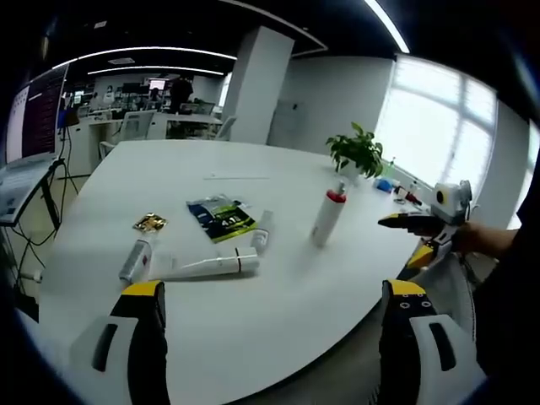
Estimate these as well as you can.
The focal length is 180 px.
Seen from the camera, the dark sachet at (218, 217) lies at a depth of 0.40 meters.
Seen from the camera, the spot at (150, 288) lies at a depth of 0.08 meters.
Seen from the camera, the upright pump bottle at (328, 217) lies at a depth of 0.37 meters.
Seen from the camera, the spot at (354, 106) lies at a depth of 2.34 meters.
